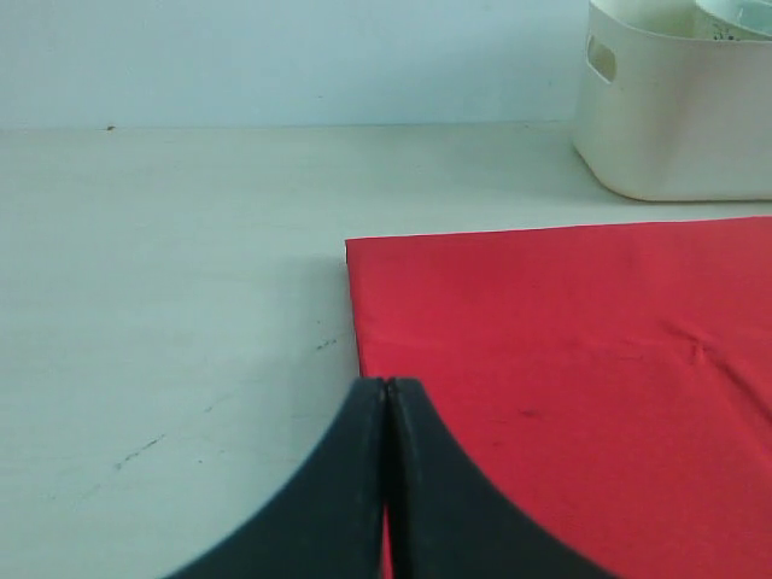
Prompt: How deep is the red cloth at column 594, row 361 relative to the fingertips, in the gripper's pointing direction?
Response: 20.1 centimeters

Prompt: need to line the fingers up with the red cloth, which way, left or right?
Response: right

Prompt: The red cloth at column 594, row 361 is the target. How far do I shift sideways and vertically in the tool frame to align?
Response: 11.9 centimeters right, then 10.2 centimeters down

